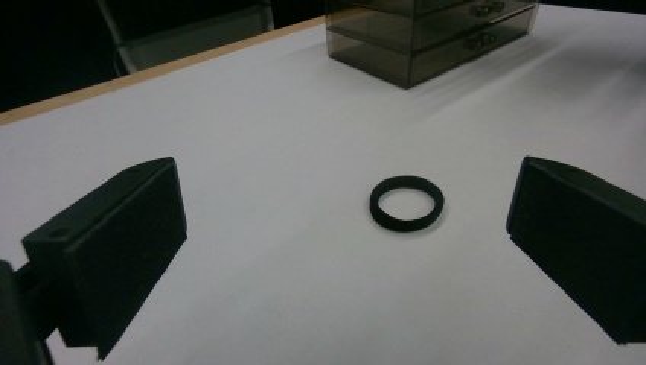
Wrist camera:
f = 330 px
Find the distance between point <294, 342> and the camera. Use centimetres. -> 15.6 cm
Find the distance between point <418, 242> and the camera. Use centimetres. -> 19.5 cm
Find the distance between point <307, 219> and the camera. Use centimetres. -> 21.6 cm
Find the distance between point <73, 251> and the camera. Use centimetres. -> 5.3 cm
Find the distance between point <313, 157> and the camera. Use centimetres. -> 26.6 cm
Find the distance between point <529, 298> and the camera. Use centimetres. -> 16.4 cm
